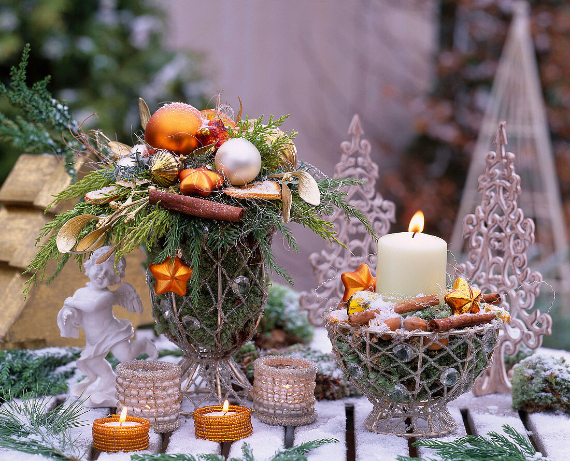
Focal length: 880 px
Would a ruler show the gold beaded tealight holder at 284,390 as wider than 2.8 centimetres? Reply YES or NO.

YES

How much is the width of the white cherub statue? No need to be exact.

11 centimetres

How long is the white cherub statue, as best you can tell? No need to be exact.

17 centimetres

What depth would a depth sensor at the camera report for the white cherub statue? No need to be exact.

93 centimetres

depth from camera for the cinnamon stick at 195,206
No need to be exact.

83 centimetres

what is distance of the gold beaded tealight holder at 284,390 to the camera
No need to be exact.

89 centimetres

